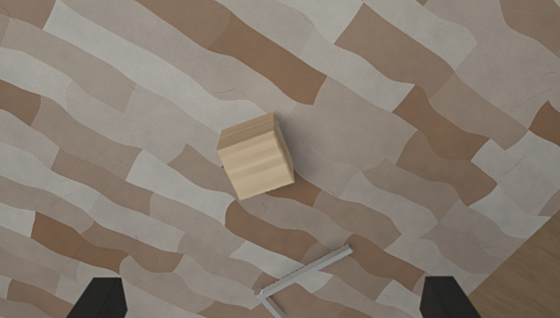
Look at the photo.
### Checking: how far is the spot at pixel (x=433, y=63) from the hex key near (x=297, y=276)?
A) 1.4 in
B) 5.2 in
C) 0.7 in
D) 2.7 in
B

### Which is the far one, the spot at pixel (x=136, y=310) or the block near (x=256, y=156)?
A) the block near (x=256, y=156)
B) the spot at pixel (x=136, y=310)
B

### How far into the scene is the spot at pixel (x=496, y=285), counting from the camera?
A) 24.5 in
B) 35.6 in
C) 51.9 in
C

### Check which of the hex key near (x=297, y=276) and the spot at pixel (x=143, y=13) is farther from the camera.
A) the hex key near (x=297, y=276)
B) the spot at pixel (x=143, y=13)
A

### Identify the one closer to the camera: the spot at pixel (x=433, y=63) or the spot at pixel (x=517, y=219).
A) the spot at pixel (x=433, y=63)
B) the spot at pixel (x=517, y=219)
A

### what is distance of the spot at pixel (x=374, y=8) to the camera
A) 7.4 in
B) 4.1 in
A

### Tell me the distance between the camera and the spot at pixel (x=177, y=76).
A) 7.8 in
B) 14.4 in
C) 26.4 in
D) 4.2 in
A

